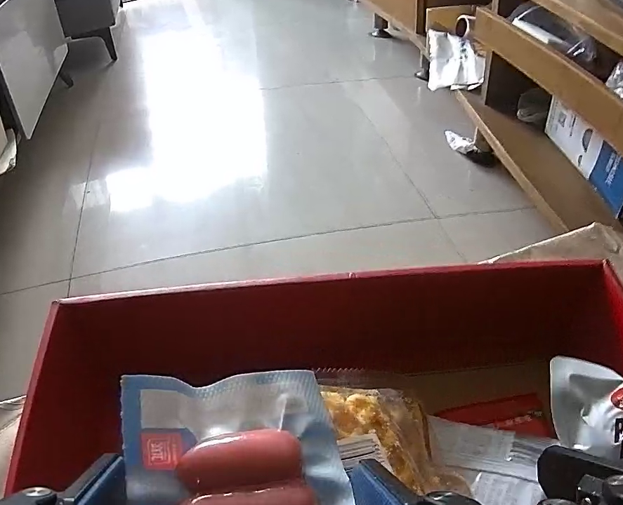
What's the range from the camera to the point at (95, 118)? From the viewpoint of this photo, the point at (95, 118) is 110.8 centimeters away.
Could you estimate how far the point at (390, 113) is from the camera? Looking through the camera, the point at (390, 113) is about 106.8 centimeters away.
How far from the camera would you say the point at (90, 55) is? The depth at the point at (90, 55) is 148.1 centimeters.
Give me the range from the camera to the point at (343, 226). The camera sees the point at (343, 226) at a depth of 78.3 centimeters.
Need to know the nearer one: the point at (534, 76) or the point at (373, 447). Comparing the point at (534, 76) with the point at (373, 447), the nearer to the camera is the point at (373, 447).
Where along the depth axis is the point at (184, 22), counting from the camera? From the lens, the point at (184, 22) is about 168.4 centimeters away.
